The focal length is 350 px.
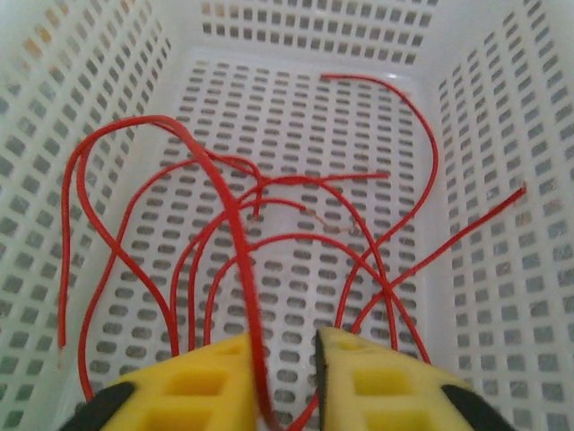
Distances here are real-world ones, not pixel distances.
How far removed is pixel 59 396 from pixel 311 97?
23.6 cm

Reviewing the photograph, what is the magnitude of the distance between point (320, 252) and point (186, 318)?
84mm

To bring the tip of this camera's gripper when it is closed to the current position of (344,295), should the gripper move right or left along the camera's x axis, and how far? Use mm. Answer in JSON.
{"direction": "right", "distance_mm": 33}

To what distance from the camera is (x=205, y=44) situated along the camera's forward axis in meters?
0.271

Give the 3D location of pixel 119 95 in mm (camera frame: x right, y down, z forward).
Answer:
(-96, -71, 207)

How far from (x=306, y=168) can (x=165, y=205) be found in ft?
0.305

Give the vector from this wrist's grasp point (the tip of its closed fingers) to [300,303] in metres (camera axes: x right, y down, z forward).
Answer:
(0.008, 0.014, 0.103)

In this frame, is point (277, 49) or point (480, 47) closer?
point (480, 47)

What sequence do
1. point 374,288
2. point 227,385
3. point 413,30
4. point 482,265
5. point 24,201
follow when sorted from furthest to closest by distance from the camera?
point 413,30 → point 374,288 → point 482,265 → point 24,201 → point 227,385

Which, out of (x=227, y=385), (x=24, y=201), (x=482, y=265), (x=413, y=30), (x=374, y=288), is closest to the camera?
(x=227, y=385)

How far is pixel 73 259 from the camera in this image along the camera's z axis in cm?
17.9

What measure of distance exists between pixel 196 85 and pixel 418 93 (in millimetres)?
165

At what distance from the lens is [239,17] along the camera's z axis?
0.258 metres

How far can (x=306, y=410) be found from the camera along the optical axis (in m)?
0.168

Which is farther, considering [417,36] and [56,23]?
[417,36]

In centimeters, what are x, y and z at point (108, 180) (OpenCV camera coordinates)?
(-10.0, -2.0, 20.1)

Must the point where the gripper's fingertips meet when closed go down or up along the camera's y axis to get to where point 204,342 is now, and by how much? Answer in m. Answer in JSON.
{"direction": "down", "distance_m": 0.030}

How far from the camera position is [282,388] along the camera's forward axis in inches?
6.97

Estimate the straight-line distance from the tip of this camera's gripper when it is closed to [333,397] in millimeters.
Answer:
34

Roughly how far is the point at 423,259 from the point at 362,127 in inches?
4.04

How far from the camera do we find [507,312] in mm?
159

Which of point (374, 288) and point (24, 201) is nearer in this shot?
point (24, 201)

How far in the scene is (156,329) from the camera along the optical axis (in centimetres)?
18.6

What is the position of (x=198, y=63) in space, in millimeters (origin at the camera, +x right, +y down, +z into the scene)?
(-64, -117, 270)

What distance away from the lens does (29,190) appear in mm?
154

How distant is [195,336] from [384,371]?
136 mm

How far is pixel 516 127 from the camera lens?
0.590ft
